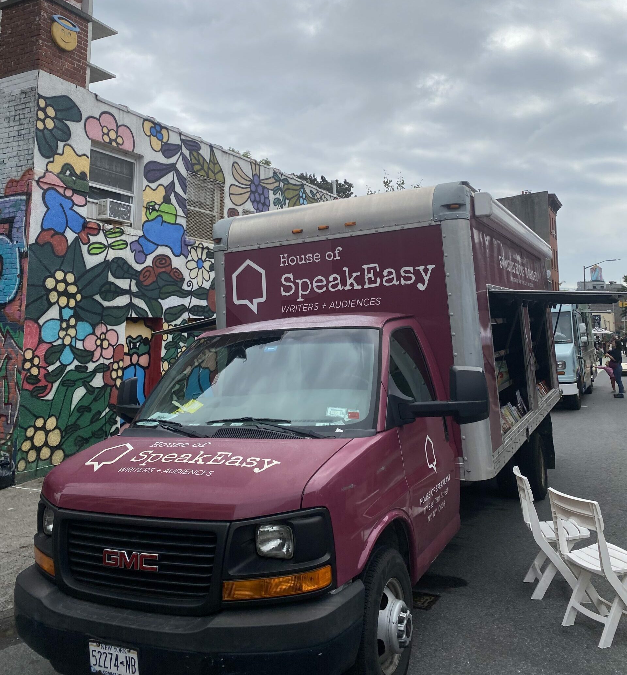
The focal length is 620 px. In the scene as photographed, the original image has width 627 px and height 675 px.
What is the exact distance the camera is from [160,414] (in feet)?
12.6

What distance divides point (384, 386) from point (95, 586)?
181 centimetres

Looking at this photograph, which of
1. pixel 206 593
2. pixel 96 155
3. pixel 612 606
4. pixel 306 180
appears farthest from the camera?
pixel 306 180

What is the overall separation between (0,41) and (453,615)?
398 inches

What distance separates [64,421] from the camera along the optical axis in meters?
9.34

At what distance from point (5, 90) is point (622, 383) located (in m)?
18.4

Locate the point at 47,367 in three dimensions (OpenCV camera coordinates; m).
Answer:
(-3.90, 0.44, 9.04)

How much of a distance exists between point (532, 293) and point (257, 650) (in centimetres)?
437

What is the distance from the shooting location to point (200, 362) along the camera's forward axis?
422cm

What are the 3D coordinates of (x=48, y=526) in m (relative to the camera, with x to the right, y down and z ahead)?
(-1.35, 0.96, 3.12)

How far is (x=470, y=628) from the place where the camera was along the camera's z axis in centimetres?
404

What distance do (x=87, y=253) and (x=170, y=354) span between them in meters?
2.50

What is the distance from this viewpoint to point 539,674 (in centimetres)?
345

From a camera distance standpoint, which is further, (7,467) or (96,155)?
(96,155)

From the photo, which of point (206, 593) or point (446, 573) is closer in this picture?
point (206, 593)

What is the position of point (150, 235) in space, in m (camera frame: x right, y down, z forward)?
(-2.89, -1.81, 10.92)

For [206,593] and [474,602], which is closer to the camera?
[206,593]

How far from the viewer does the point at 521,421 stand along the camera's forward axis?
6.37 meters

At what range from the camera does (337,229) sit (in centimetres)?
520

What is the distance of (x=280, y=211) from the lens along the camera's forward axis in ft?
18.4

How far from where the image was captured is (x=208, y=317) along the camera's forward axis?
1246cm

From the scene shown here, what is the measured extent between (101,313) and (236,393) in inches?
270

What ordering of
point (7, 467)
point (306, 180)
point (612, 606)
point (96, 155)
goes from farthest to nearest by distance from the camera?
point (306, 180), point (96, 155), point (7, 467), point (612, 606)
